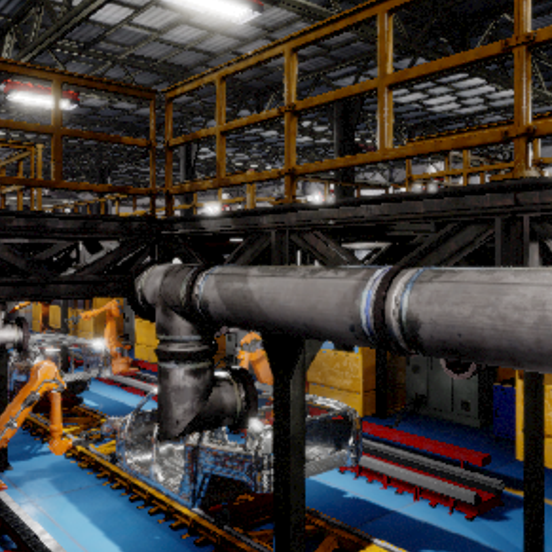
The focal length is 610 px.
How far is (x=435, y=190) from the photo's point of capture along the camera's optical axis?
11.9ft

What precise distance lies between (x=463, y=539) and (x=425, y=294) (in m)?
6.37

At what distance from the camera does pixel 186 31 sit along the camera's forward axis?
14.4 meters

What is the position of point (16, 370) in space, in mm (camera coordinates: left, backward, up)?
(5761, -13996, -2096)

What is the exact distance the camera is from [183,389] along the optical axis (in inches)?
203

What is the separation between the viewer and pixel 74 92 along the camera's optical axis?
15.5 meters

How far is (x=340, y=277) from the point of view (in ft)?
11.9

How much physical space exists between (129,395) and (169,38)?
374 inches

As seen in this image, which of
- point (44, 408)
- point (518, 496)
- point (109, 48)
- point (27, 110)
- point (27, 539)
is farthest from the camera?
point (27, 110)

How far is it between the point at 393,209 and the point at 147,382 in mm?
15003

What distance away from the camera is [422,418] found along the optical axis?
47.1 ft

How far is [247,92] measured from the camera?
18.9m

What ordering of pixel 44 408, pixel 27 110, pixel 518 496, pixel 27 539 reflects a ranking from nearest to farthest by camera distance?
pixel 27 539
pixel 518 496
pixel 44 408
pixel 27 110

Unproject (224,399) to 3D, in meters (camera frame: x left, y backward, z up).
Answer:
(0.43, -5.39, -1.07)

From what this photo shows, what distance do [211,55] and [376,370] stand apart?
914 centimetres

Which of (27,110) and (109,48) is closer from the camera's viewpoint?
(109,48)

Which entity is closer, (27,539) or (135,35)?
(27,539)

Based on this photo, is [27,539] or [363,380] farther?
[363,380]

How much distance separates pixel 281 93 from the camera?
19684 millimetres

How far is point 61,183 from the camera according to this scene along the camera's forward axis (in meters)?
5.78

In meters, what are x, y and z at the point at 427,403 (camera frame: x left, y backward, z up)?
(-3.70, -14.51, -3.03)

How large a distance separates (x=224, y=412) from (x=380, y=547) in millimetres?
3468

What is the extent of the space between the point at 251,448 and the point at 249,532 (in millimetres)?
1718
